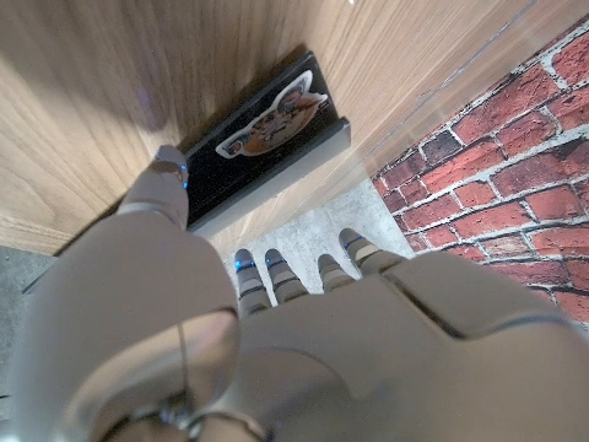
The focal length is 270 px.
the spot at (393,128)/the laptop at (268,139) farther from lens - the spot at (393,128)
deeper object, the spot at (488,73) vs the spot at (324,117) - the spot at (488,73)
range to the spot at (177,89) - 12.2 centimetres
measured depth of the spot at (545,211) - 62.4 centimetres
